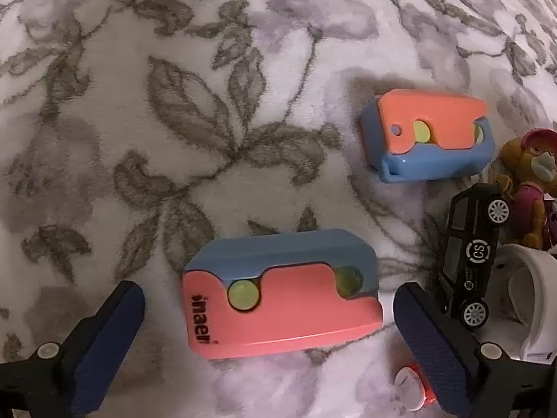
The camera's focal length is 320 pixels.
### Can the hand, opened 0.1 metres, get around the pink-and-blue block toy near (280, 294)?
Yes

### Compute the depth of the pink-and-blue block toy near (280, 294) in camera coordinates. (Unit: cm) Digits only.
10.0

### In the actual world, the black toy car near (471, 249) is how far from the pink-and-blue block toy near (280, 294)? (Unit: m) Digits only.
0.081

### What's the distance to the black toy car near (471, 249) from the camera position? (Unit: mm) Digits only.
109

